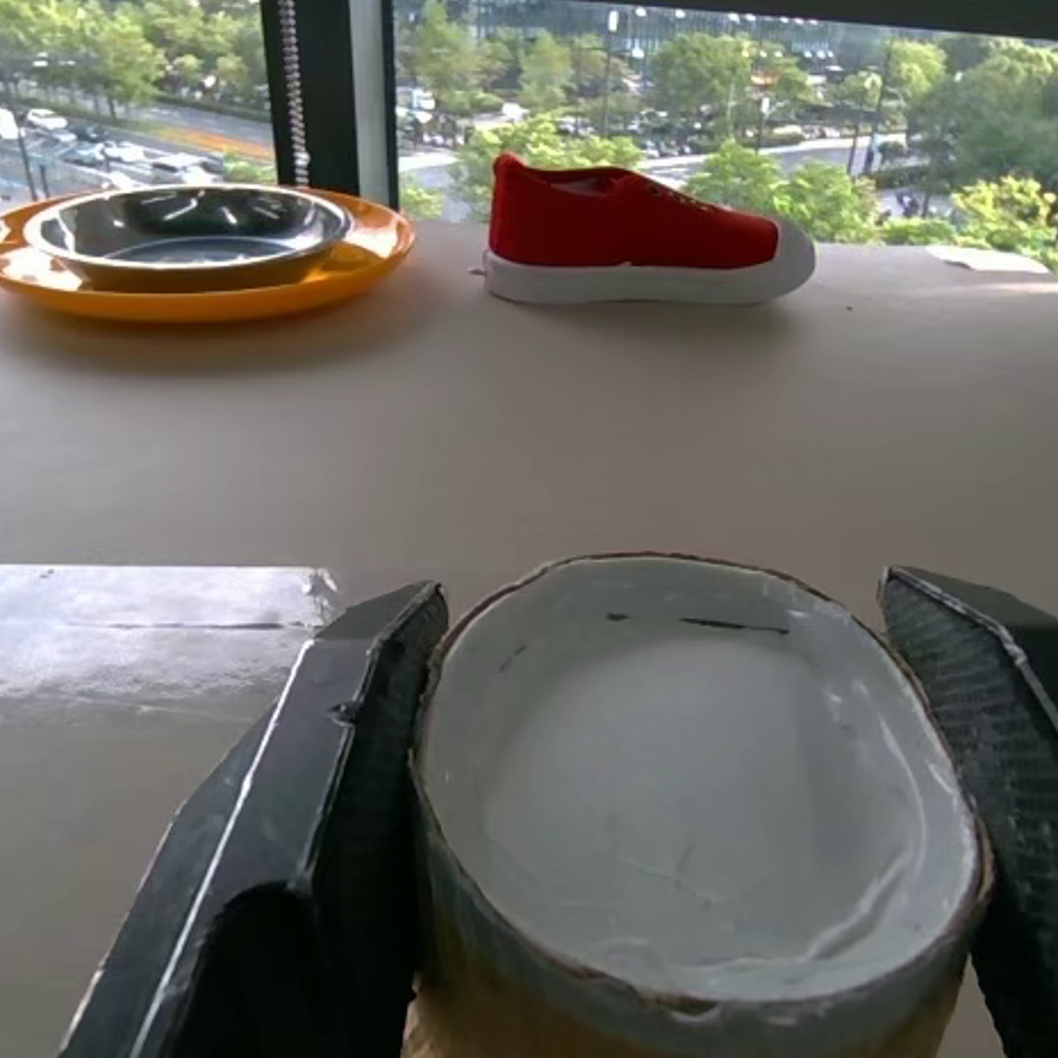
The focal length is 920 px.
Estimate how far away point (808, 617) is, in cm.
9.2
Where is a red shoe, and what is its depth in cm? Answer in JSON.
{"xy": [642, 235], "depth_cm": 46.6}
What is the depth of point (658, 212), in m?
0.465
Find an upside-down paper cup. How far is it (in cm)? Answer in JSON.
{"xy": [690, 797], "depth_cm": 7.7}
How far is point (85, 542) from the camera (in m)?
0.241
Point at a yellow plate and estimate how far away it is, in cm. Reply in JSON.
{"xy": [192, 303], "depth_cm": 37.7}
